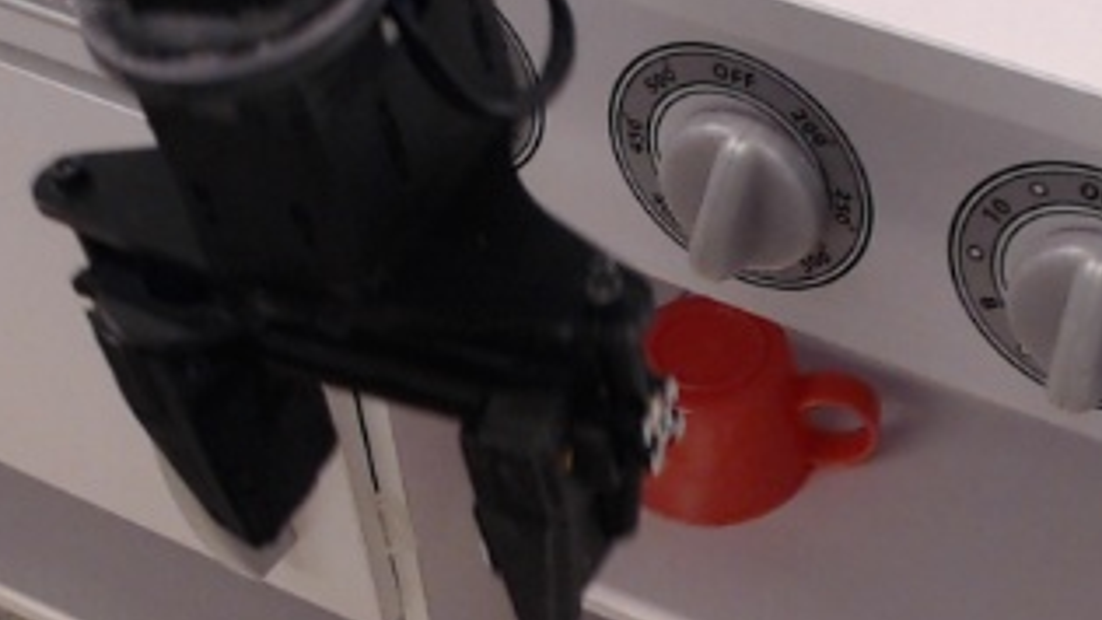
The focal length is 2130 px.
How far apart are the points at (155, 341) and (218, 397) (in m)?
0.02
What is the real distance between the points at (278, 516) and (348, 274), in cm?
8.0
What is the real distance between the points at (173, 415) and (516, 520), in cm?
6.0
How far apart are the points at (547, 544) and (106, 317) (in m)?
0.08
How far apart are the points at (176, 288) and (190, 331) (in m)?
0.007
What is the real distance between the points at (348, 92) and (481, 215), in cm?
3.2
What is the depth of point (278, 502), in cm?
35.3
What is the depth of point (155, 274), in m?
0.32
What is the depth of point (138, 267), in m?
0.32
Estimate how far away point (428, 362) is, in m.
0.31
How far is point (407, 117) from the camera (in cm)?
28.8
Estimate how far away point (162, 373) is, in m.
0.32
